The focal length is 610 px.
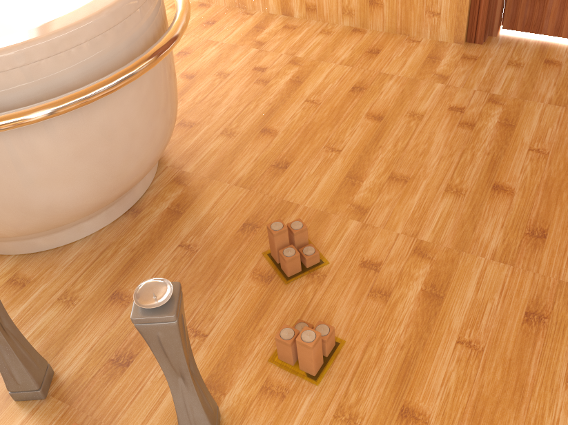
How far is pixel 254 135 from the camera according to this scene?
2.20 meters

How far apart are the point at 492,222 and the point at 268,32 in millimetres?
1487

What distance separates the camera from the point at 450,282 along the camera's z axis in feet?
5.33

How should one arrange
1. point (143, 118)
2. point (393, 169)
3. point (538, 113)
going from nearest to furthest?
point (143, 118)
point (393, 169)
point (538, 113)

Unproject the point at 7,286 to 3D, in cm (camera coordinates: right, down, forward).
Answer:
(-78, 21, 176)

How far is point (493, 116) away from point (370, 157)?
0.50 meters

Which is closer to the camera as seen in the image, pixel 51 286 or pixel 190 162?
pixel 51 286

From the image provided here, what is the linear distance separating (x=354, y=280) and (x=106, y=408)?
69cm

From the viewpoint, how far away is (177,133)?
224cm

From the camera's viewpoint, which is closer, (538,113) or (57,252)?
(57,252)

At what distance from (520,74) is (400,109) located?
53 centimetres

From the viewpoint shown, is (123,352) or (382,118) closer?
(123,352)

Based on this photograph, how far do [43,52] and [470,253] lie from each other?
1.19 m

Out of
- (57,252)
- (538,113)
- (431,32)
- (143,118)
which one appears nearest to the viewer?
(143,118)

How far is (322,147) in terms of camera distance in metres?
2.11

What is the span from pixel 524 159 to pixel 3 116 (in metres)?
1.53

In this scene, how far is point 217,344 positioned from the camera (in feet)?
5.09

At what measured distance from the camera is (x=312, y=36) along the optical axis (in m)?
2.72

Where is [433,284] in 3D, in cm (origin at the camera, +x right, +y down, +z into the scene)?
(40, 19, 163)

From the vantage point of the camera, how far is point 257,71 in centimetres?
253

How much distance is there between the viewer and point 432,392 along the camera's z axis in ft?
4.58

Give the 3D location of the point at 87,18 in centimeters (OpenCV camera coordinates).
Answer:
(-45, -44, 140)

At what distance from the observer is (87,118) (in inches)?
59.6
